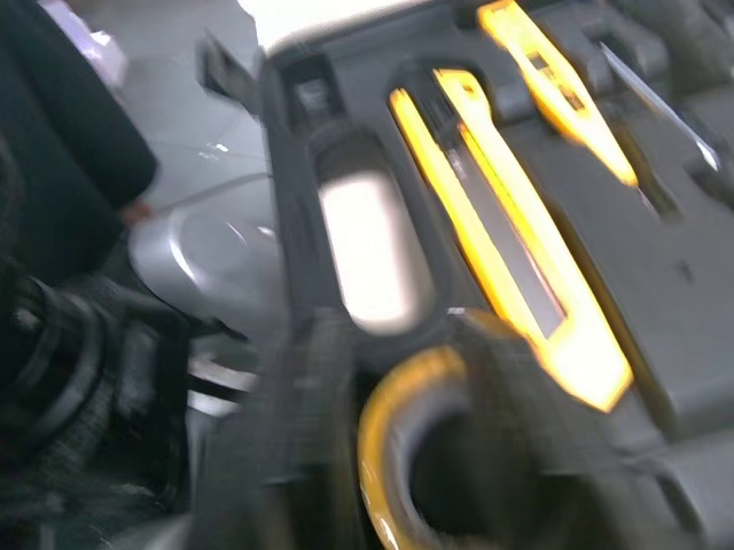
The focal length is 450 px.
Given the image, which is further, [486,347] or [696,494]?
[696,494]

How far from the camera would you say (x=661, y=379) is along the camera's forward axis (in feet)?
0.350

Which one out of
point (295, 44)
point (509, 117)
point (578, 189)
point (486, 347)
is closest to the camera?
point (486, 347)

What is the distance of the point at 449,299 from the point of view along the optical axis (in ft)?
0.422

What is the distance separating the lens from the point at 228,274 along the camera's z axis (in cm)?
36.3

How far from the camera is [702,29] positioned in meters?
0.159

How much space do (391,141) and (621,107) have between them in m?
0.083

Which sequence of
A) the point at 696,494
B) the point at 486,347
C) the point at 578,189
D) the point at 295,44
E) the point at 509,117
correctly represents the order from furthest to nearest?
the point at 295,44, the point at 509,117, the point at 578,189, the point at 696,494, the point at 486,347

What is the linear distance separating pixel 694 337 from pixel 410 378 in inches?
2.84

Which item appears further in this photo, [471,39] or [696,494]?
[471,39]

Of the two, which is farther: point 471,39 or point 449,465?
point 471,39

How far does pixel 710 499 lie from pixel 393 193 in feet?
0.420

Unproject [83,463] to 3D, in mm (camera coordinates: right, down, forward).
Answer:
(-138, 93, 220)

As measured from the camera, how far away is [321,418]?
0.207 feet

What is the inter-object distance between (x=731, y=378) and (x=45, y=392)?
0.261 meters

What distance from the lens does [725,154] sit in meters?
0.136

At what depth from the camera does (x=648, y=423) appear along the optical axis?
0.351 ft

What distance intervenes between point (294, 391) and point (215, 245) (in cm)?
32.1

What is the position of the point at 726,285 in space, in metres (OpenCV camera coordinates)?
(0.094, 0.003, 0.115)

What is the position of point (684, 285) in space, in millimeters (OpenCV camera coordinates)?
(84, 3, 117)

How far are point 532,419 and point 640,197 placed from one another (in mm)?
102

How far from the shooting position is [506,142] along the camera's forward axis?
0.548 ft

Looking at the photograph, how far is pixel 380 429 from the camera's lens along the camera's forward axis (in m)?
0.099
